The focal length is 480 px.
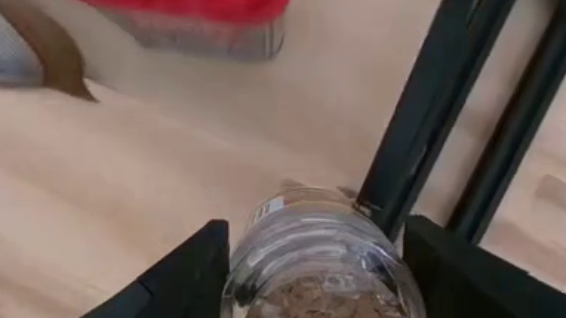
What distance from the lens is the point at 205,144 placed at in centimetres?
35.5

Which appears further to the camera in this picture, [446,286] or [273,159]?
[273,159]

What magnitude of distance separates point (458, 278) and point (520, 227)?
1.047ft

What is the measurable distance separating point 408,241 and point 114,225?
300 millimetres

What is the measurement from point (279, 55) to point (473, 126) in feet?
0.499

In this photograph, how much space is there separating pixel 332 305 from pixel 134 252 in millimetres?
303

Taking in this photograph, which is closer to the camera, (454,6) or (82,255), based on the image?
(454,6)

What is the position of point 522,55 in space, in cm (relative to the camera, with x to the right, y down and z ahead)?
(17.5, -7.6, 35.5)

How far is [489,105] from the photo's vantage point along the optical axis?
35.6 cm

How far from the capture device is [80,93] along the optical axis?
0.351m

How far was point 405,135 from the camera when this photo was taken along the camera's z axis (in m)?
0.179

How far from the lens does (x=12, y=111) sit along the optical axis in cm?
35.0

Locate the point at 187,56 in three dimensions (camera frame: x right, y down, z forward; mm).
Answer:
(-70, -75, 352)

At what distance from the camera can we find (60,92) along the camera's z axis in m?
0.350

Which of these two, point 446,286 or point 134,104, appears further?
point 134,104

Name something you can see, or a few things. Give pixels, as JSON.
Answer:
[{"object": "black end post", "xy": [440, 99]}]

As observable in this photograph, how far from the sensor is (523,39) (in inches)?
13.93

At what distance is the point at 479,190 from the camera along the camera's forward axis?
34.2 cm
